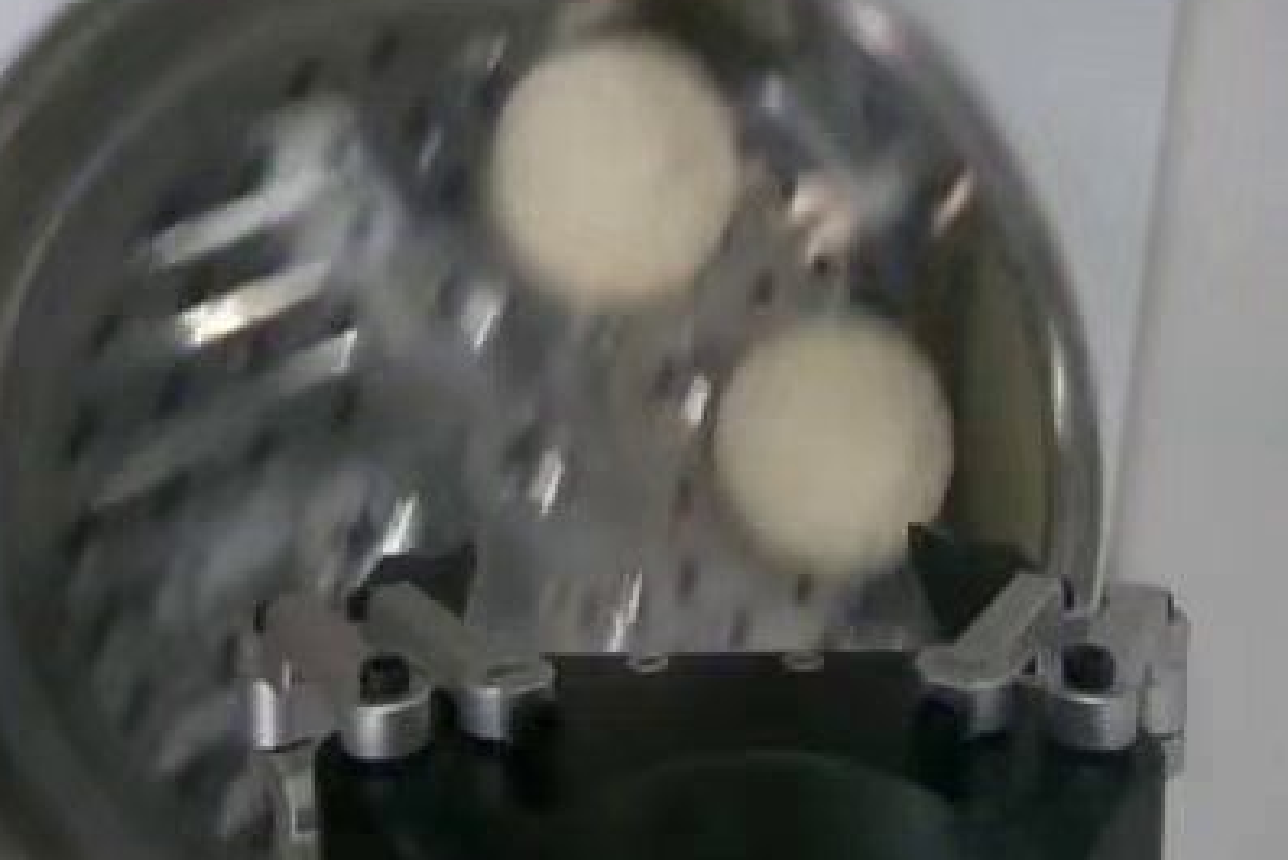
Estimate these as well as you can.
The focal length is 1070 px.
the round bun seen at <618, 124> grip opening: 0.073 m
